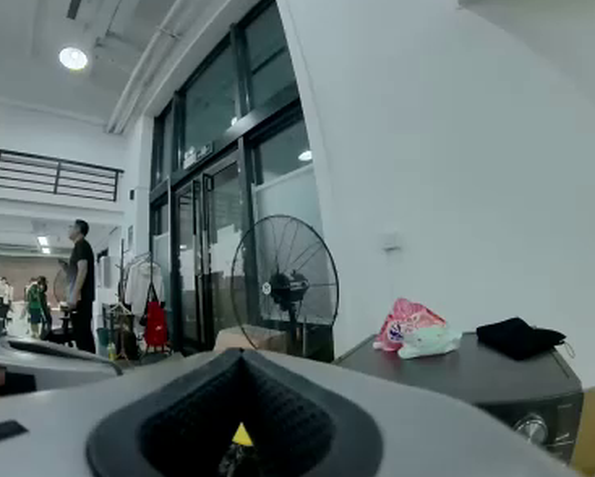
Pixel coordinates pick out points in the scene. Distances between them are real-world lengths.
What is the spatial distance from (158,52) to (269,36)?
2056 mm

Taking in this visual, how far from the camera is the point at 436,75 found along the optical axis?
3.635 feet

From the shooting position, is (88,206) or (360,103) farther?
(88,206)

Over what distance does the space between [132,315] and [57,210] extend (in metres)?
2.69

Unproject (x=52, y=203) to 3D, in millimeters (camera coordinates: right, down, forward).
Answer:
(-4346, -620, 2992)

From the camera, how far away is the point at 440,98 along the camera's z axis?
1.11 meters

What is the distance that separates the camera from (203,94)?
10.622 feet

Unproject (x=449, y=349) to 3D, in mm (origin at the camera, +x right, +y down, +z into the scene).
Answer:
(447, 312, 647)

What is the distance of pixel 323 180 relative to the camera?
1.52 metres

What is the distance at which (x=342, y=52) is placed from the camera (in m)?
1.43

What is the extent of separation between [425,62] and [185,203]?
10.100ft

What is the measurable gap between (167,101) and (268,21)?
2.46 m

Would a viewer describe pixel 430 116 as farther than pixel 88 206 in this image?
No

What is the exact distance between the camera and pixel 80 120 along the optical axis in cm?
350.0

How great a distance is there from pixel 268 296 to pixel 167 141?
12.228 ft

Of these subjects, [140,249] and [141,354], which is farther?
[140,249]

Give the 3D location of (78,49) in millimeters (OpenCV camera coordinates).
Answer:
(-3518, -3296, 2405)

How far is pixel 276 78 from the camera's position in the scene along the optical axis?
241.0cm

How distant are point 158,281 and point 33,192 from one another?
305.6 centimetres

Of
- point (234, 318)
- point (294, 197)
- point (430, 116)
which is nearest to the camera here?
point (430, 116)

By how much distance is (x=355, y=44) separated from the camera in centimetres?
136.8

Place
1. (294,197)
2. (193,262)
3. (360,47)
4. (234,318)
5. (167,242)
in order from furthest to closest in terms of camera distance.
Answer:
(167,242)
(193,262)
(234,318)
(294,197)
(360,47)

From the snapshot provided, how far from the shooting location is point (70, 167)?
130.94 inches
